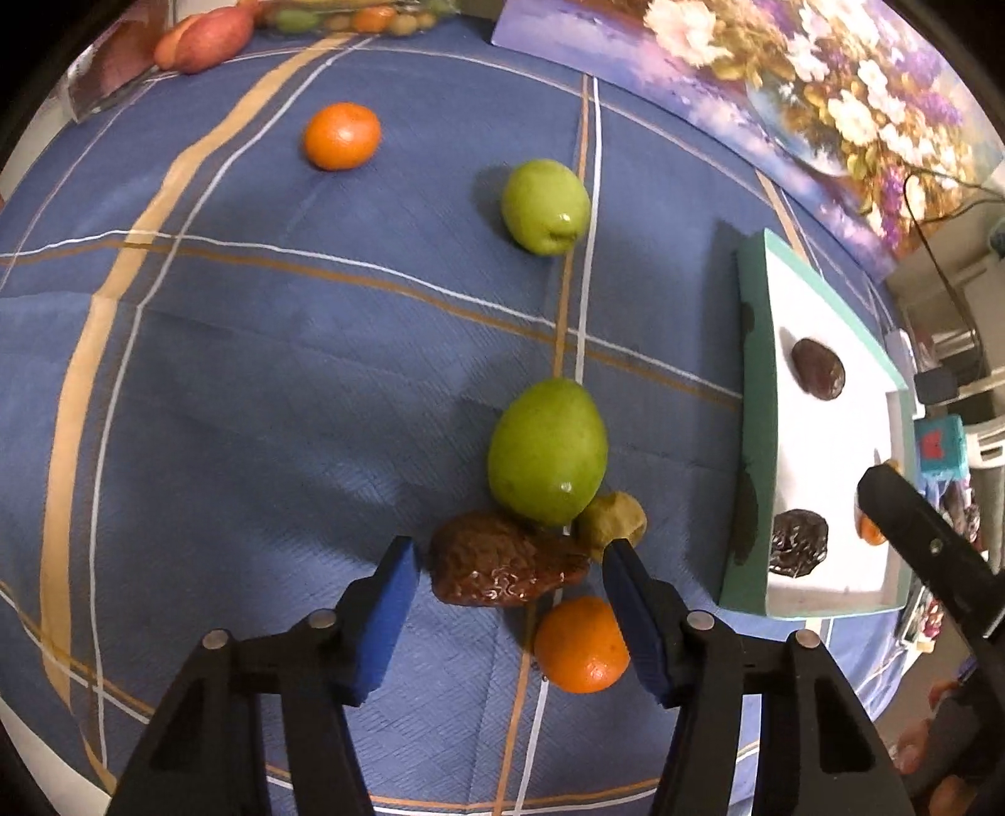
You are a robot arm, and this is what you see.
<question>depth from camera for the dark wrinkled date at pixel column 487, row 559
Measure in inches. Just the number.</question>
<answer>4.1</answer>
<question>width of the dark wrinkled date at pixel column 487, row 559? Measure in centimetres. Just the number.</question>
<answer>2.7</answer>
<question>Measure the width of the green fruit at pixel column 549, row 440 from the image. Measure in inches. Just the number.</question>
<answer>1.5</answer>
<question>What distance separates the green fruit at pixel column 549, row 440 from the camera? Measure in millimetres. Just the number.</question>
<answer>116</answer>
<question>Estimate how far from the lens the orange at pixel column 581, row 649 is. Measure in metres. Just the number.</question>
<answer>0.111</answer>
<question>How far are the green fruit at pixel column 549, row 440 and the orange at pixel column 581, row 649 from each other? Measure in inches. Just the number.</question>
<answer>2.7</answer>
